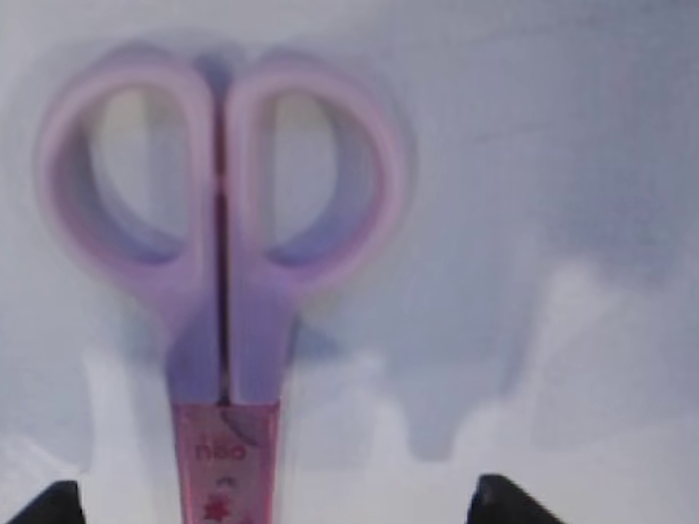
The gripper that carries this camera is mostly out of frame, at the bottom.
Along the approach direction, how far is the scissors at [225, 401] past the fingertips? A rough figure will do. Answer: 1 centimeter
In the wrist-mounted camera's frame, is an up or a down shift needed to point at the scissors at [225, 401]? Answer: up
